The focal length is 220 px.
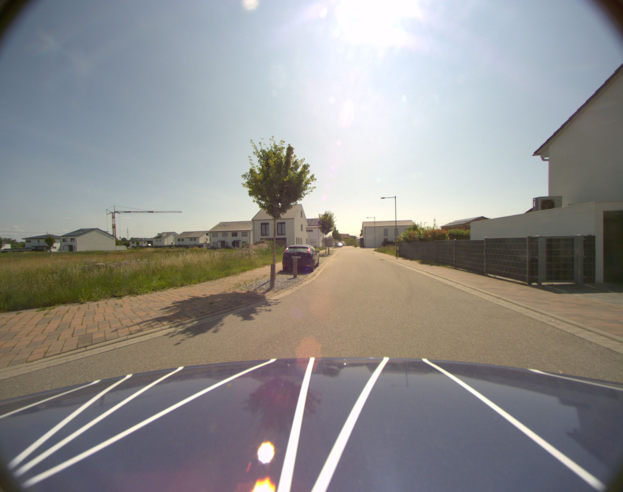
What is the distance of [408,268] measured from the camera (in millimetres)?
13055

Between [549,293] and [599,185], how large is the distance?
22.2 feet

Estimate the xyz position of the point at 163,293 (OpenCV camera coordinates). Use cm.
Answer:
(-505, 152, 741)

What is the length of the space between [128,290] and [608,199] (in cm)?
1774

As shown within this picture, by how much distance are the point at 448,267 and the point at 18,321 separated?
15.4 meters

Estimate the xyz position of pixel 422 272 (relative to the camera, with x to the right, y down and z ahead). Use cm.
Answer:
(556, 122, 1106)

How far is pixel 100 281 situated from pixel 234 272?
505 centimetres

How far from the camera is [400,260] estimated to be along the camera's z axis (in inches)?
721

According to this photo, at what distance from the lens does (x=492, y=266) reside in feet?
27.4

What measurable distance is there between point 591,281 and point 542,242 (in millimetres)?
1693

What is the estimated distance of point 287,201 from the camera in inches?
318

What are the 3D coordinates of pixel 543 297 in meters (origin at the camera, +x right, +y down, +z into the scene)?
(6.14, 1.30, 5.83)

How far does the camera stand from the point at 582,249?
6.40m

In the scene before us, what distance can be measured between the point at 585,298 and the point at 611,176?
21.7 ft

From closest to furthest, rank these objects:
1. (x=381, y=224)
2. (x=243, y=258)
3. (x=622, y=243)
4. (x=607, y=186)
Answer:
(x=622, y=243)
(x=607, y=186)
(x=243, y=258)
(x=381, y=224)

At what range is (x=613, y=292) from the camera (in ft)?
19.2

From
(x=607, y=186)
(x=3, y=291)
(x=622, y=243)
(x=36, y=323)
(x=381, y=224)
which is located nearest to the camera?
(x=36, y=323)

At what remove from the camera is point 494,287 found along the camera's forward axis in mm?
7124

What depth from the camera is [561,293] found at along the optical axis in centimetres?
598

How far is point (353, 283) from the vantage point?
8990 mm

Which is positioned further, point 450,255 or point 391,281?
point 450,255

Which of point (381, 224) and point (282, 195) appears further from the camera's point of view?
point (381, 224)

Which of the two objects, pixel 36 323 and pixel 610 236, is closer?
pixel 36 323
